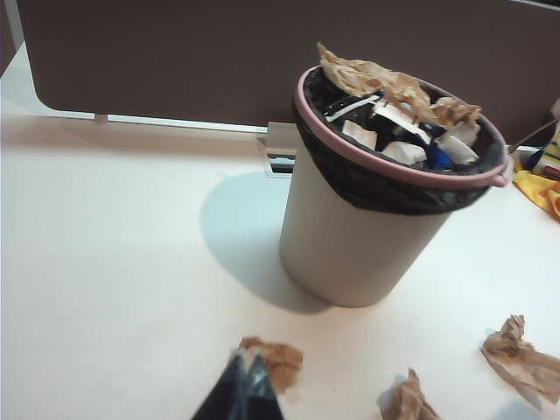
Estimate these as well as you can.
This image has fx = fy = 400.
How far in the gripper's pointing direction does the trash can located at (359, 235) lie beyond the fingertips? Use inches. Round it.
Close to 13 in.
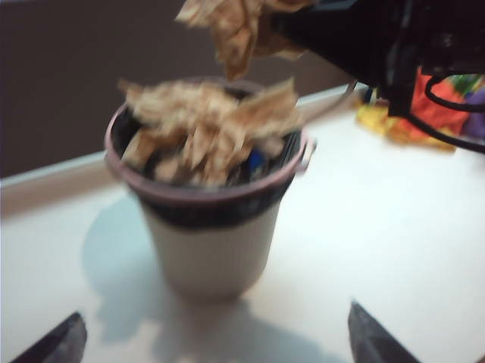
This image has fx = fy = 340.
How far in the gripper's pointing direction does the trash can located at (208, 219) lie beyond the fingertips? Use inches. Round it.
Close to 9 in.
